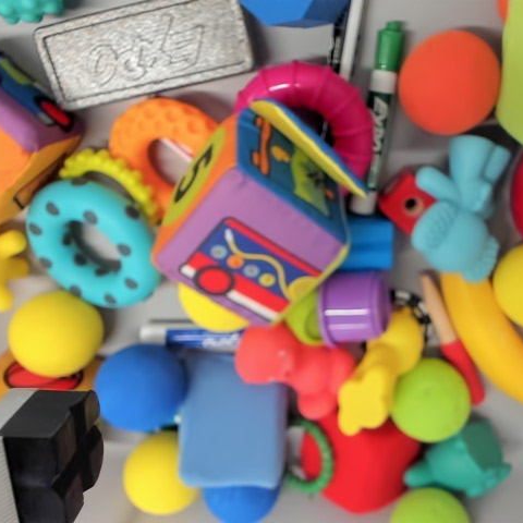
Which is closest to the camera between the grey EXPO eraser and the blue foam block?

the grey EXPO eraser

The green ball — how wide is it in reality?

5.9 cm

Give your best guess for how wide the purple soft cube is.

10.2 cm

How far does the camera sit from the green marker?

35.8 cm

